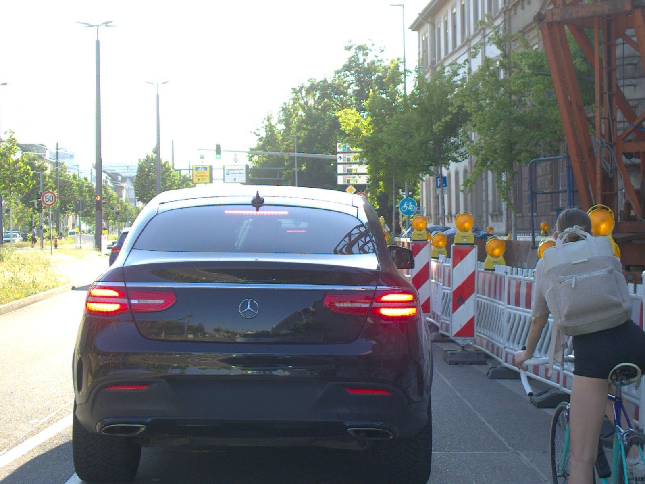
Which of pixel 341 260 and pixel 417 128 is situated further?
pixel 417 128

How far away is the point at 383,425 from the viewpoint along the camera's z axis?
709cm

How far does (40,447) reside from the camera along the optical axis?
9241 millimetres

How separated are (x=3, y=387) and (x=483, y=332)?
5538 mm

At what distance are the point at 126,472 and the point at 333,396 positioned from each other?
4.05 feet

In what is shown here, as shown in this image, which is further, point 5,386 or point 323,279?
point 5,386

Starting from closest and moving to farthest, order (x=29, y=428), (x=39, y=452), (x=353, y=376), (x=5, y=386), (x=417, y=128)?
(x=353, y=376)
(x=39, y=452)
(x=29, y=428)
(x=5, y=386)
(x=417, y=128)

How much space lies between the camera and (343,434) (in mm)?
6985

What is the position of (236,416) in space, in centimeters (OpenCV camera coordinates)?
(-43, 87, 695)

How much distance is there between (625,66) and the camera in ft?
51.3

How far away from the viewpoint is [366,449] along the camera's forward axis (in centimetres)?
792

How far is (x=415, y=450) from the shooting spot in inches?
295

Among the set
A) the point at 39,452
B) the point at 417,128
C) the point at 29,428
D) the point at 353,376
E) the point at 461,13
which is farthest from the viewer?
the point at 461,13

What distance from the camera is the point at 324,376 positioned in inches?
273

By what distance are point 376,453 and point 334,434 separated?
110 centimetres

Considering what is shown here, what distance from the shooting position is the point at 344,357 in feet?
22.8

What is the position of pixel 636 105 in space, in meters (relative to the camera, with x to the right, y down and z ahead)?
(3.75, -1.62, 16.48)

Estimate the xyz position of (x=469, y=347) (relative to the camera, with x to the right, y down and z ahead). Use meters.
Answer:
(1.84, 1.31, 17.27)

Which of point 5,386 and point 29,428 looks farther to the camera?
point 5,386

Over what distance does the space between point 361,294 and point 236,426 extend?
3.03 ft

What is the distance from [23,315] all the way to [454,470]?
48.3ft

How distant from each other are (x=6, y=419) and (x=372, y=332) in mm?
4451

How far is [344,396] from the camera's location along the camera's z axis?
698 centimetres
